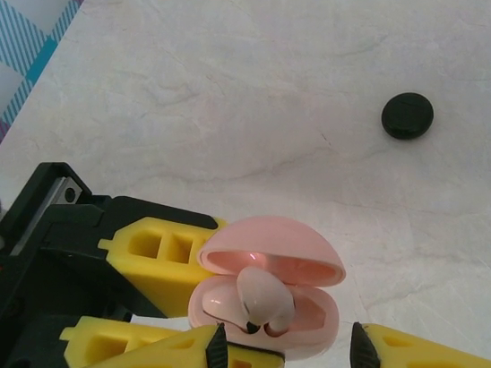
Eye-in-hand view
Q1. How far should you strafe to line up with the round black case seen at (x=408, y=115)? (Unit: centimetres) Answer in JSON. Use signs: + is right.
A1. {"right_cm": 12}

